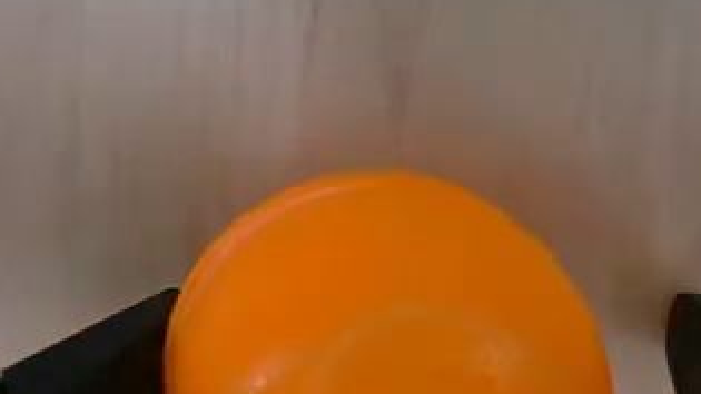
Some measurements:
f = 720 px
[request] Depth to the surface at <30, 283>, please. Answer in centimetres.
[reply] approx. 10.9cm
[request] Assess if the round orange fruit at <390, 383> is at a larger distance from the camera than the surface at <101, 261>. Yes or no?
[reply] no
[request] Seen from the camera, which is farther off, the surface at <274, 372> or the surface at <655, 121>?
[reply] the surface at <655, 121>
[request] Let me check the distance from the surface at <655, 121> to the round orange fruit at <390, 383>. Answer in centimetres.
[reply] approx. 5.5cm
